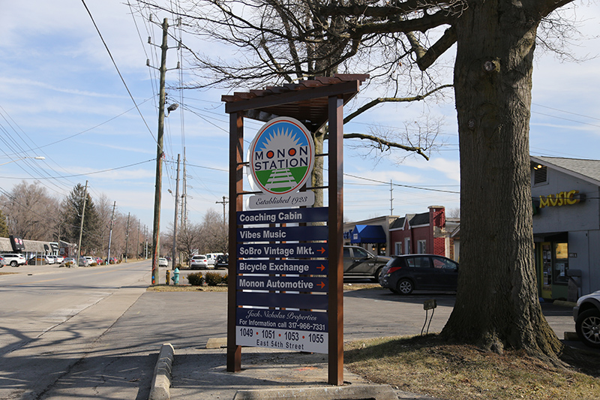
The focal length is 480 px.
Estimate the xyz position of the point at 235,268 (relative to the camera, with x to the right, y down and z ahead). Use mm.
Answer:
(-830, 883, 6234)

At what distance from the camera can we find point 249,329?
6027 millimetres

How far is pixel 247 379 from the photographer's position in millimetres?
5703

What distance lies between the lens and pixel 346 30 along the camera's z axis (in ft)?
27.8

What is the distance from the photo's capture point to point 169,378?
5.79 m

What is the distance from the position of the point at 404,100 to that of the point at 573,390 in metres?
12.1

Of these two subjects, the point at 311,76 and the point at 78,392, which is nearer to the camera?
the point at 78,392

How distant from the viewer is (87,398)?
530 cm

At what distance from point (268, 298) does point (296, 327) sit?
1.71 ft

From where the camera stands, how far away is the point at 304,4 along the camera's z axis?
9.19m

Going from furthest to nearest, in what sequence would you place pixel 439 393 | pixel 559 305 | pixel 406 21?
pixel 559 305 → pixel 406 21 → pixel 439 393

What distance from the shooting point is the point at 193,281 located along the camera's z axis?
2230 centimetres

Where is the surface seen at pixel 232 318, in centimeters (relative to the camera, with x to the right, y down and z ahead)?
(-87, 151, 614)

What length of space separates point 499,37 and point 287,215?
12.7ft

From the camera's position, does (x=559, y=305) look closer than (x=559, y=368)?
No

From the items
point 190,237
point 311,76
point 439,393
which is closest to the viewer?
point 439,393

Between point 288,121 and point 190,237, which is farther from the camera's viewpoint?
point 190,237

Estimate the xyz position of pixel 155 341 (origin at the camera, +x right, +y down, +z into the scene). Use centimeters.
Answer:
(-271, 265, 904)

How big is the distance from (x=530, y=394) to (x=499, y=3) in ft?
16.7

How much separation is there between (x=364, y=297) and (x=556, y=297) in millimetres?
6948

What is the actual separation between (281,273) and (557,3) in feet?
18.5

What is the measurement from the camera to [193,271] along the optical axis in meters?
43.5

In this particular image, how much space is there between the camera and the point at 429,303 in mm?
6977
